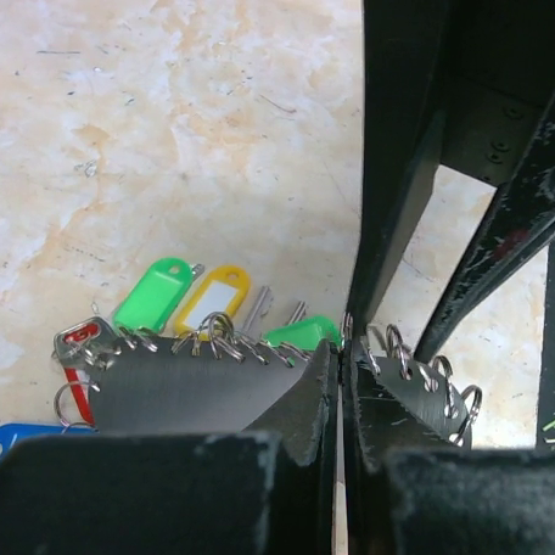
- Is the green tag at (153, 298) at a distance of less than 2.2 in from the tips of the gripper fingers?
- no
